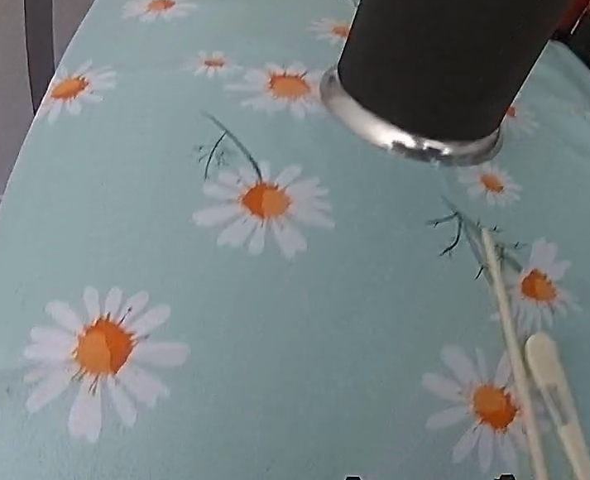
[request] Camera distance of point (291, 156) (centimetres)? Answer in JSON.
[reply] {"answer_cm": 25.9}
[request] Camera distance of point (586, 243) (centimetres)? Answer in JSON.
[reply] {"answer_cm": 25.6}
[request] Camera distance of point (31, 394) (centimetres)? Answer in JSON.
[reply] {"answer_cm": 15.7}
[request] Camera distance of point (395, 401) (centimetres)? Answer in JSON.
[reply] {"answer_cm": 17.4}
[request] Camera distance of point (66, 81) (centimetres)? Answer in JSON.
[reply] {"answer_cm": 28.6}
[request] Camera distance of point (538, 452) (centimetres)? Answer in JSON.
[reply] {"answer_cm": 16.2}
